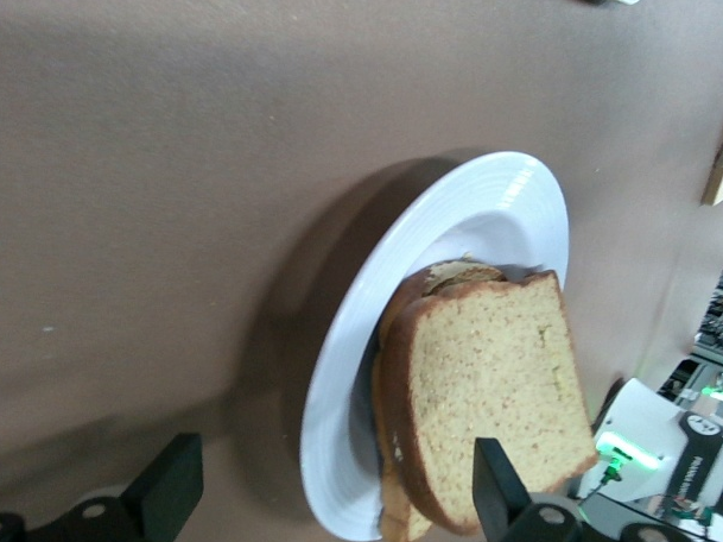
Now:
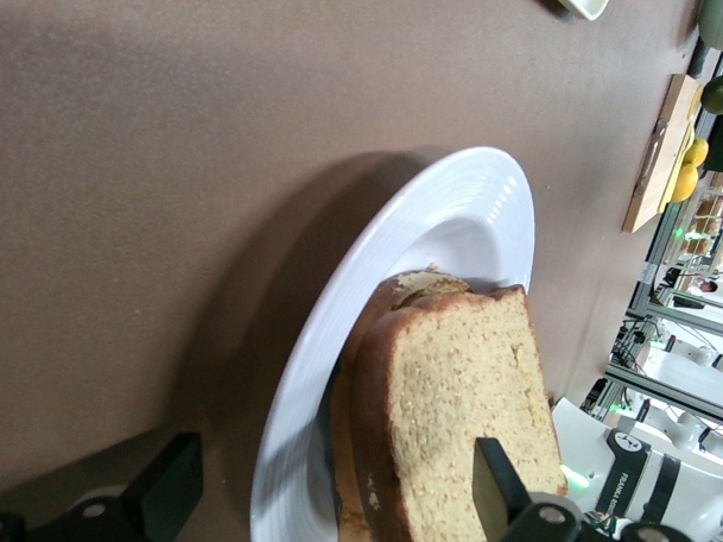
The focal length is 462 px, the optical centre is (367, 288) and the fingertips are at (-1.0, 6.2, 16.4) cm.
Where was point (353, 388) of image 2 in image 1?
[383, 361]
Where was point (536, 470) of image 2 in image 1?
[560, 440]
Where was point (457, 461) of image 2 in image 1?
[474, 426]
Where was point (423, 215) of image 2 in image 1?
[446, 213]
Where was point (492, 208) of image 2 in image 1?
[519, 202]
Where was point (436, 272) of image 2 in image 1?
[468, 261]
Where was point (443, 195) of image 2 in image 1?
[466, 195]
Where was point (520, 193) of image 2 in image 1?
[548, 187]
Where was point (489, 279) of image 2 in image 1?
[523, 266]
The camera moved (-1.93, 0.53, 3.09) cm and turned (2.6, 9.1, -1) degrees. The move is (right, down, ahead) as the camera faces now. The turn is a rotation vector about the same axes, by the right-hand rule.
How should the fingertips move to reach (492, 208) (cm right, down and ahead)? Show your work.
Same point in image 1: (519, 202)
Lens distortion: small
Corrected for the turn = (519, 202) rotated by (-2.6, -9.1, 1) degrees = (442, 228)
Shift in x = 442 - 492 = -50 px
Pixels from centre = 442 - 367 = 75 px
Depth = (focal length * move right - pixels from centre * move ahead) / shift = (462 * (-1.93) - 75 * 3.09) / (-50) = (-891.66 - 231.75) / (-50) = -1123.41 / (-50) = 22.5 cm
Right of the camera = (x - centre x) * depth / focal length = (492 - 367) * 22.5 / 462 = 6.1 cm
Down from the camera = (y - centre y) * depth / focal length = (208 - 288) * 22.5 / 462 = -3.9 cm
From the fingertips = (right, down, depth) - fingertips = (6.1, -3.9, 22.5) - (-1.0, 6.2, 16.4) = (7.1, -10.1, 6.1) cm
Between the fingers? no
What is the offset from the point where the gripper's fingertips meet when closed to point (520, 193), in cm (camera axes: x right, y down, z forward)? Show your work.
Same point in image 1: (548, 187)
Lens distortion: small
Corrected for the turn = (548, 187) rotated by (-2.6, -9.1, 1) degrees = (468, 215)
Shift in x = 468 - 520 = -52 px
Pixels from centre = 468 - 367 = 101 px
Depth = (focal length * move right - pixels from centre * move ahead) / shift = (462 * (-1.93) - 101 * 3.09) / (-52) = (-891.66 - 312.09) / (-52) = -1203.75 / (-52) = 23.1 cm
Right of the camera = (x - centre x) * depth / focal length = (520 - 367) * 23.1 / 462 = 7.7 cm
Down from the camera = (y - centre y) * depth / focal length = (193 - 288) * 23.1 / 462 = -4.8 cm
From the fingertips = (right, down, depth) - fingertips = (7.7, -4.8, 23.1) - (-1.0, 6.2, 16.4) = (8.7, -11.0, 6.7) cm
Between the fingers? no
